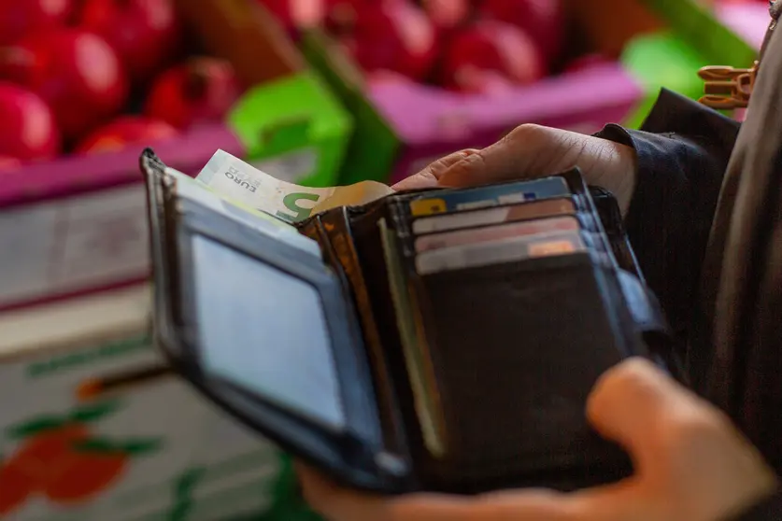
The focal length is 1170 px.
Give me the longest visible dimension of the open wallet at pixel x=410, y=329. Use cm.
19 centimeters
